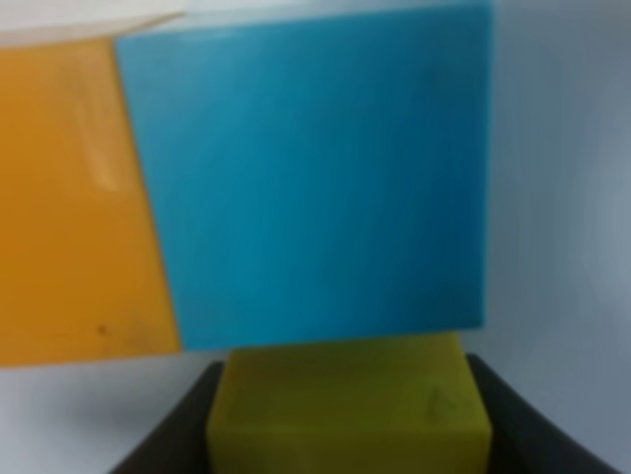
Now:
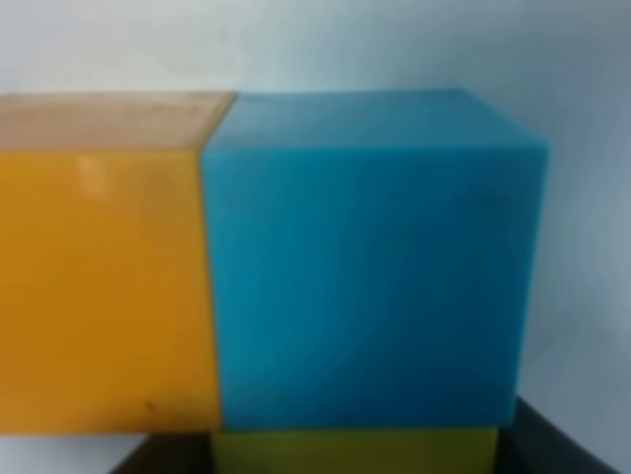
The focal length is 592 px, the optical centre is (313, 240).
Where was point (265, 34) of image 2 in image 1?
out of view
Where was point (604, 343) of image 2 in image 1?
[596, 253]
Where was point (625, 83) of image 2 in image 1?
out of view
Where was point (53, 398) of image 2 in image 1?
[7, 322]
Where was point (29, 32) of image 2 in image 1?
out of view
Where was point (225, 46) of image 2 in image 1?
out of view
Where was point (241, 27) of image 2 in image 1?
out of view
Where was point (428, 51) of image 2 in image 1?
out of view
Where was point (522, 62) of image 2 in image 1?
out of view
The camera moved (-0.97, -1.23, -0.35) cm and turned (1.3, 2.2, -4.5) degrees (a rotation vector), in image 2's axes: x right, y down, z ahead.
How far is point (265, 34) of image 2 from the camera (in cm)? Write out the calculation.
Same point in image 1: out of view, so can't triangulate
Depth by eye ≈ 10.2 cm
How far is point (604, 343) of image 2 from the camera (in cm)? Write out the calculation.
Same point in image 1: (596, 253)
Lens distortion: small
Without the rotation = (596, 253) rotated by (-1.3, -2.2, 4.5) degrees = (567, 287)
Parallax in y = 287 − 343 = -56 px
Pixels from centre = 287 − 240 = 47 px
Depth = (focal length × move down − pixels from centre × move ahead) ÷ parallax = (592 × (-1.23) − 47 × (-0.35)) ÷ (-56) = (-728.16 − (-16.45)) ÷ (-56) = -711.71 ÷ (-56) = 12.7 cm
